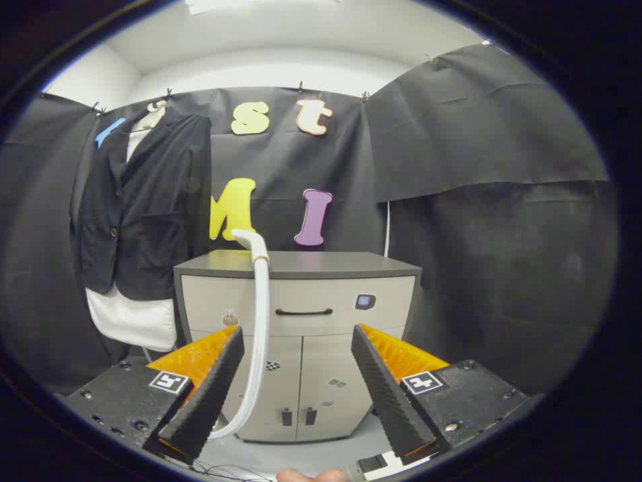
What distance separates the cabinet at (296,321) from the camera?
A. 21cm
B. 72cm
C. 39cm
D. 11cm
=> C
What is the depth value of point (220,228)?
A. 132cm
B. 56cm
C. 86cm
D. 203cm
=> C
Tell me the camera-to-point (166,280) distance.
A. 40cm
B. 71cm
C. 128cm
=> A
